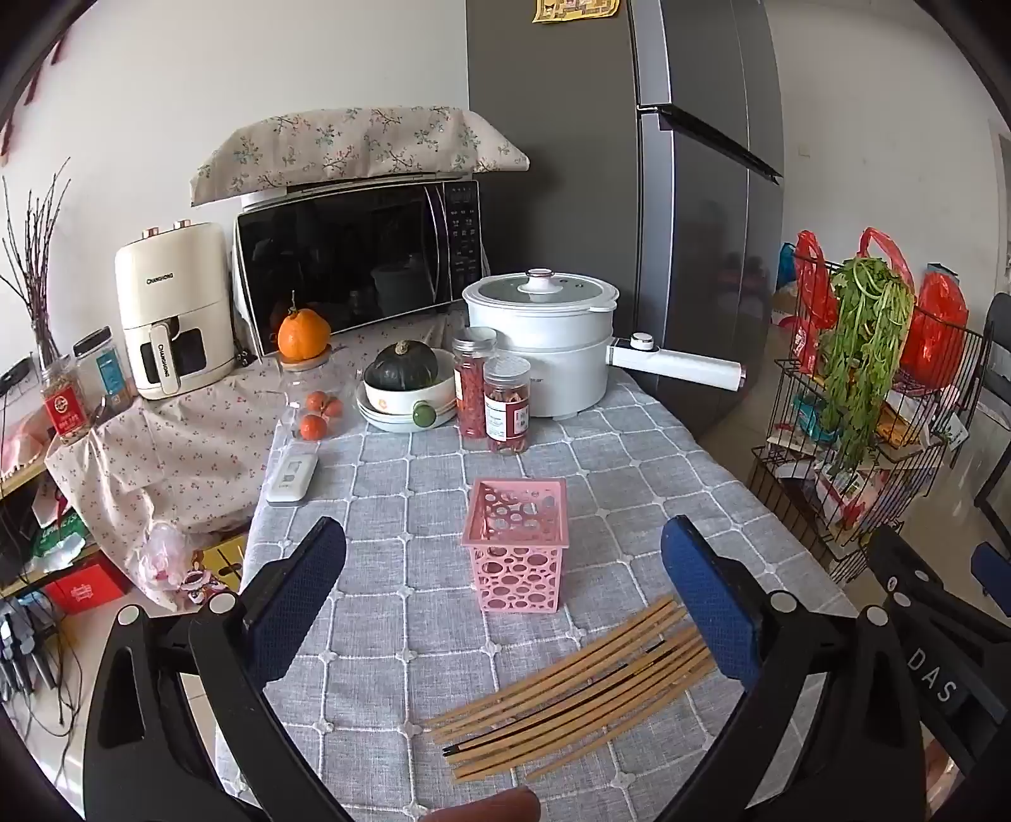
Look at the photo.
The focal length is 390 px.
Is the pink basket at (x=517, y=520) too wide relative to a 1 inch gripper opening? Yes or no?
Answer:
yes
Compared with the pink basket at (x=517, y=520), is the long handle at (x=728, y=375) further right or left in the photo?
Answer:
right
Okay, so there's the dark squash. Is the pink basket at (x=517, y=520) closer to the camera than that, or farther?
Answer:
closer
In the wrist camera's frame, what's the left/right, up/down and forward/back translation from the long handle at (x=728, y=375) to the dark squash at (x=405, y=367)? A rough figure will do.
Answer:
left by 18 inches, then up by 0 inches, then forward by 2 inches
In the photo, compared with the pink basket at (x=517, y=520), is the long handle down or up?
Answer:
up
